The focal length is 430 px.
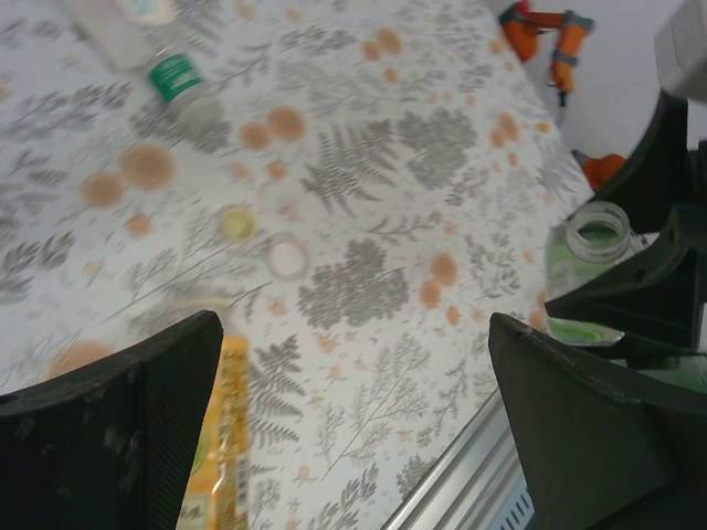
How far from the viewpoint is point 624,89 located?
2.252ft

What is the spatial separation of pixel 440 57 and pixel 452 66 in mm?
23

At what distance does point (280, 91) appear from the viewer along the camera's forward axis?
45.1 cm

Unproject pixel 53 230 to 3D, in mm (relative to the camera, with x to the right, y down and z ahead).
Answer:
(-219, -26, 317)

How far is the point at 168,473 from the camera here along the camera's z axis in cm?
10.8

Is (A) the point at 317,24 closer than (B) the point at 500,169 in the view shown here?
Yes

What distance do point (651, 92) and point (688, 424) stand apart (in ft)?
2.589

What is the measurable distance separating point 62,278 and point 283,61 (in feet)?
1.007

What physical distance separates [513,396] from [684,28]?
15.9cm

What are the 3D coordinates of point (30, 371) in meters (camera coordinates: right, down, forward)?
(-0.216, 0.072, 0.290)

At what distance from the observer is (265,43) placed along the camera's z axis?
0.456 m

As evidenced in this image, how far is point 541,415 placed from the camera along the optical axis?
0.351 ft

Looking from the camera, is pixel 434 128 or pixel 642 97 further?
pixel 642 97

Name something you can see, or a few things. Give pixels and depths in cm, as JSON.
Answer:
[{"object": "whitish cap", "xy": [288, 257], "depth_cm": 40.8}, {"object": "pale-yellow cap", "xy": [238, 224], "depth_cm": 39.0}]

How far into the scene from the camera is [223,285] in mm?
371

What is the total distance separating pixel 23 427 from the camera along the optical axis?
0.204 feet

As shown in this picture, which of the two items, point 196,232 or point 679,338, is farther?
point 196,232

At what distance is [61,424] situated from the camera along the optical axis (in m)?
0.070
